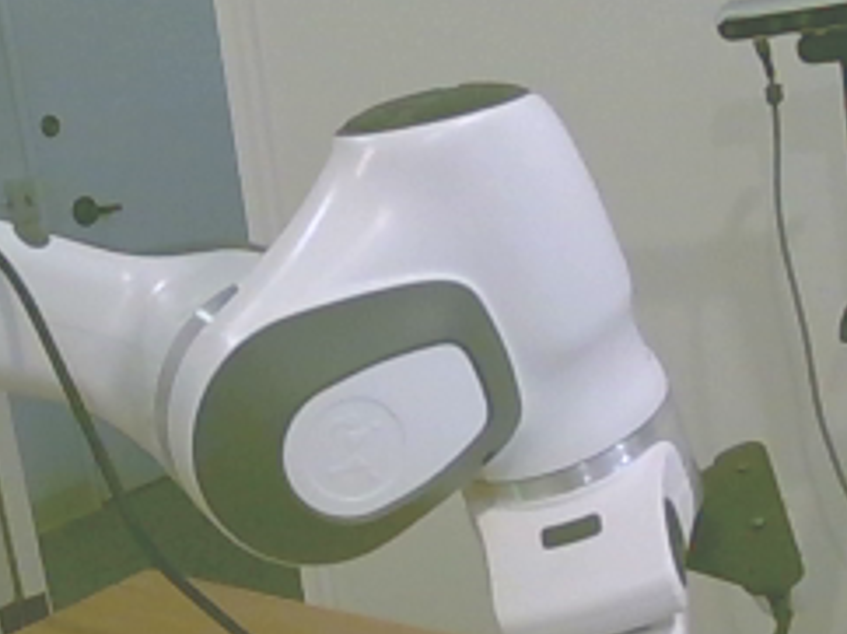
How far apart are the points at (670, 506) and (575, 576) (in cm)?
4.4
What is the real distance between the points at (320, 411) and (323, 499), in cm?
2.9
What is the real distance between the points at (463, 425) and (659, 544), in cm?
7.8
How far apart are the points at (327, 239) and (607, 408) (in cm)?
11.4
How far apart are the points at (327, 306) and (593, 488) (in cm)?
11.8
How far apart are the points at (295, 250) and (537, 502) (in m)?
0.124
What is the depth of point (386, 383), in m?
0.429
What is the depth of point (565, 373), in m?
0.468
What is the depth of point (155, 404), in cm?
47.5
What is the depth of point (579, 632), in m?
0.454
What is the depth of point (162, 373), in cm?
47.1
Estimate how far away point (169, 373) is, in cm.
46.4
